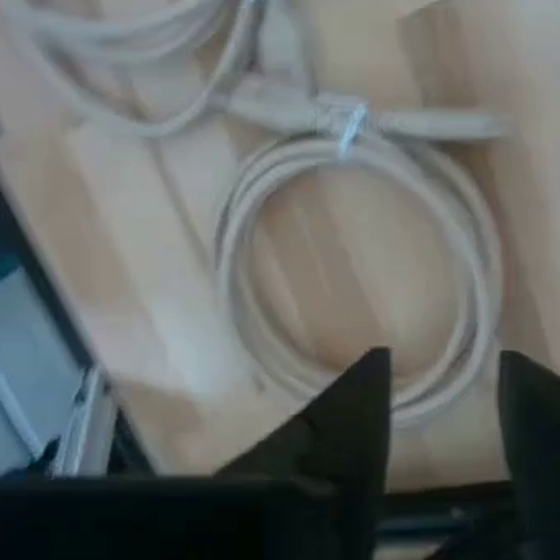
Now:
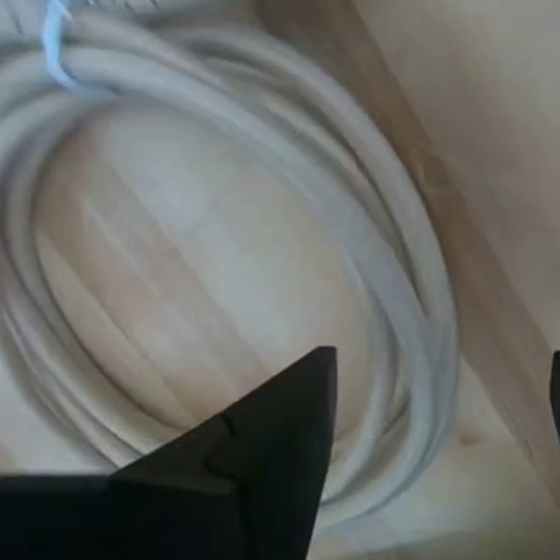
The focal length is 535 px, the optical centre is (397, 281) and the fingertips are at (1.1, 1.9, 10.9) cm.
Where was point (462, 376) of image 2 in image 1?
[493, 345]
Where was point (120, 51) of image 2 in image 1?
[371, 148]
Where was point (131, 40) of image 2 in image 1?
[383, 145]
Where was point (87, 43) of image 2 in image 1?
[360, 143]
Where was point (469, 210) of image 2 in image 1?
[521, 264]
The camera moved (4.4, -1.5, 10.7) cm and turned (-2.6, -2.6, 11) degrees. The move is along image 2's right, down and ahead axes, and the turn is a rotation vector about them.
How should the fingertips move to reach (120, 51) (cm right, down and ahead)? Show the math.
Match in image 1: (371, 148)
Lens distortion: small
With the camera's turn undone = (371, 148) rotated by (2.6, 2.6, -11) degrees = (368, 128)
Parallax in x = 368 - 120 = 248 px
Pixels from centre = 368 - 397 = -29 px
Depth = (focal length · move right - pixels from centre · move ahead) / parallax = (535 · 4.4 - (-29) · 10.7) / 248 = (2354 - (-310.3)) / 248 = 2664.3 / 248 = 10.7 cm
Right of the camera = (x - centre x) · depth / focal length = (120 - 397) · 10.7 / 535 = -5.5 cm
Down from the camera = (y - centre y) · depth / focal length = (51 - 281) · 10.7 / 535 = -4.6 cm
Offset = (right, down, depth) - fingertips = (-5.5, -4.6, 10.7) - (1.1, 1.9, 10.9) = (-6.6, -6.5, -0.2) cm
Between the fingers? no
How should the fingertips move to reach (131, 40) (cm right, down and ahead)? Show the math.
Match in image 1: (383, 145)
Lens distortion: small
With the camera's turn undone = (383, 145) rotated by (2.6, 2.6, -11) degrees = (379, 122)
Parallax in x = 379 - 131 = 248 px
Pixels from centre = 379 - 397 = -18 px
Depth = (focal length · move right - pixels from centre · move ahead) / parallax = (535 · 4.4 - (-18) · 10.7) / 248 = (2354 - (-192.6)) / 248 = 2546.6 / 248 = 10.3 cm
Right of the camera = (x - centre x) · depth / focal length = (131 - 397) · 10.3 / 535 = -5.1 cm
Down from the camera = (y - centre y) · depth / focal length = (40 - 281) · 10.3 / 535 = -4.6 cm
Offset = (right, down, depth) - fingertips = (-5.1, -4.6, 10.3) - (1.1, 1.9, 10.9) = (-6.2, -6.5, -0.6) cm
Between the fingers? no
